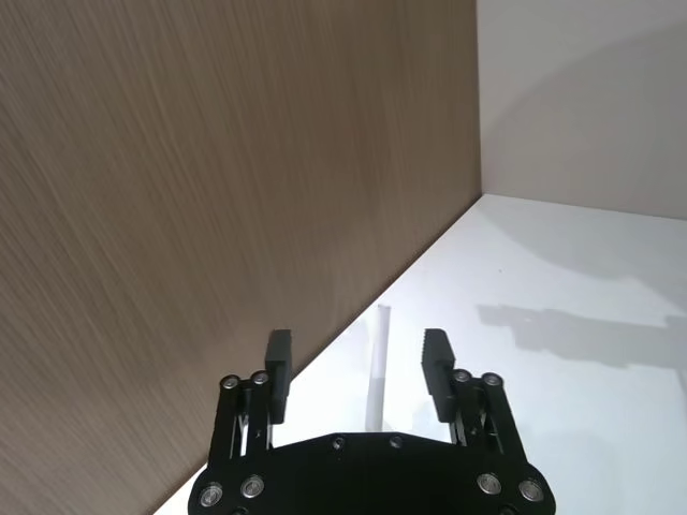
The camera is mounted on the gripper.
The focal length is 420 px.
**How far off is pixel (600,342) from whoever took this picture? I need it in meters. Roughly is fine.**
0.42 m

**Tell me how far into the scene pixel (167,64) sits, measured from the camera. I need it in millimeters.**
280 mm

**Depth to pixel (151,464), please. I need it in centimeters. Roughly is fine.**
34 cm

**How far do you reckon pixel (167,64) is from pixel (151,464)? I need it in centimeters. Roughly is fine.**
31 cm

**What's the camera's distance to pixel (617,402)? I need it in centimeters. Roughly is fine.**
36 cm

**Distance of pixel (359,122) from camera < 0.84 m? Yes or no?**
yes

